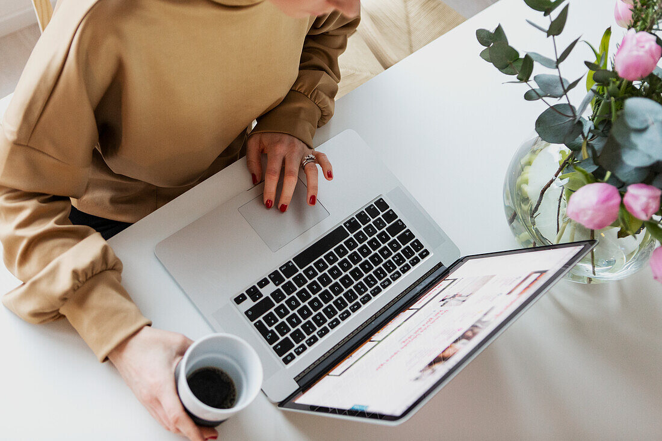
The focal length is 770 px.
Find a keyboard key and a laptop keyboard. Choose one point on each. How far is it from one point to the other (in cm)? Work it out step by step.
Keyboard key: at (321, 248), depth ≈ 100.2 cm
Laptop keyboard: at (330, 280), depth ≈ 98.3 cm
Gap in the image plane ≈ 4.2 cm
Depth gap = 100.2 - 98.3 = 1.9 cm
Distance = sqrt(gap in the image plane^2 + depth gap^2) = sqrt(4.2^2 + 1.9^2) = 4.6 cm
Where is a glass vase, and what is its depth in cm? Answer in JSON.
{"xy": [556, 221], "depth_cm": 100.7}
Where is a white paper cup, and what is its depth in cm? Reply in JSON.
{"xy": [225, 361], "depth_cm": 83.8}
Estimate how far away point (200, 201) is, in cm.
102.2
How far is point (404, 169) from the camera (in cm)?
110.4
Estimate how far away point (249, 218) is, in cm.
101.6
